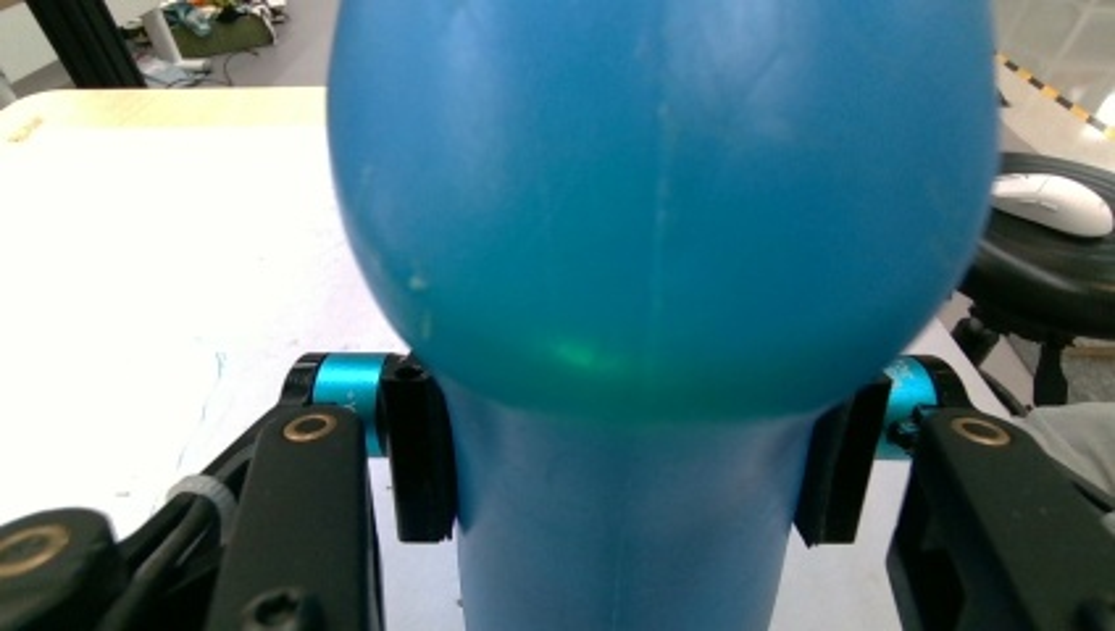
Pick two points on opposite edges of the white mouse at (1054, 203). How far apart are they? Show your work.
Real size ≈ 5.1 cm
Edge pixels: (1047, 225), (1063, 177)
Size in the image = √((1063 − 1047)² + (225 − 177)²) = 51 px
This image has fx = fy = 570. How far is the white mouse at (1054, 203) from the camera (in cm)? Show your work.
Depth = focal length × real size / size in the image = 570 × 5.1 / 51 = 57.0 cm
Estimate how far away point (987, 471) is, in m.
0.064
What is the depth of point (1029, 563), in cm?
5.1
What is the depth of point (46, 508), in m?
0.180
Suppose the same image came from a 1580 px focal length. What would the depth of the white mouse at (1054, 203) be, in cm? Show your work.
Depth = focal length × real size / size in the image = 1580 × 5.1 / 51 = 158.0 cm
